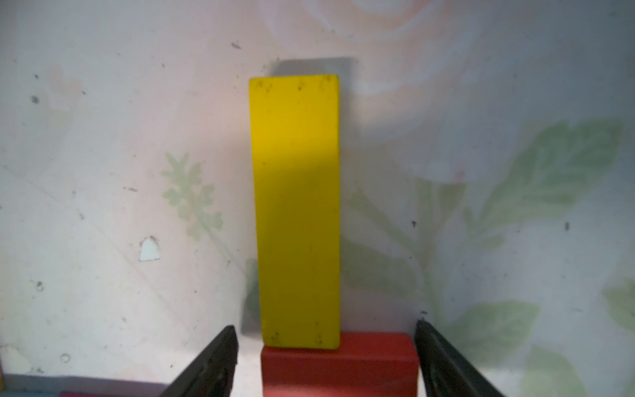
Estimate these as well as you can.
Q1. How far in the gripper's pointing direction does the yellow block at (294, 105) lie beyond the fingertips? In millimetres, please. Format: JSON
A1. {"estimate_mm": 16}

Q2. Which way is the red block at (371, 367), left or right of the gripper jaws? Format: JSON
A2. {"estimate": "right"}

